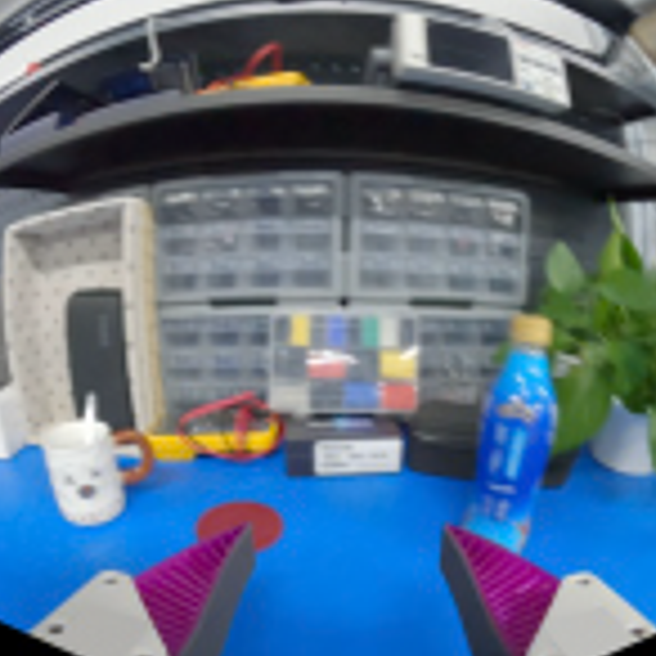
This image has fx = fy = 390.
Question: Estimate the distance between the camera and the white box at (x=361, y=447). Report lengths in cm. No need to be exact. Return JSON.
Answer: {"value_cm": 43}

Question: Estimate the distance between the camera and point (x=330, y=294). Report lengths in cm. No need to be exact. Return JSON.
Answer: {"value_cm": 54}

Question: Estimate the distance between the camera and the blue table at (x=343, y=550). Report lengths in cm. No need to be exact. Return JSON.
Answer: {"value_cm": 30}

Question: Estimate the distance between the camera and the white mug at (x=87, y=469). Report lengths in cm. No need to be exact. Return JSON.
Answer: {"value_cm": 30}

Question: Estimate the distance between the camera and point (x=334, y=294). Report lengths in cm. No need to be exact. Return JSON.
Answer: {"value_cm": 54}

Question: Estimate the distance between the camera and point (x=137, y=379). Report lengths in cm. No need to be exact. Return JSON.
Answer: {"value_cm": 45}

